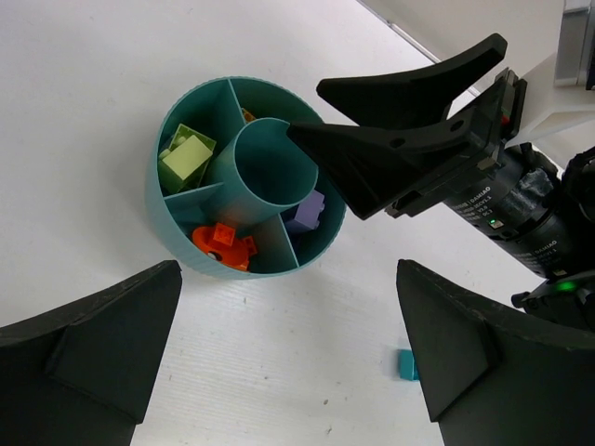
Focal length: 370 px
Operator: An instruction says 'move ___ from the small teal lego at pixel (407, 369) to reach the lilac lego at pixel (304, 222)' in the camera's view. Which word would make it wrong, left or right?
Robot: right
Operator: If the image were rotated 90 degrees counterclockwise, would the lilac lego at pixel (304, 222) be below or above the small teal lego at pixel (407, 369)?
Robot: below
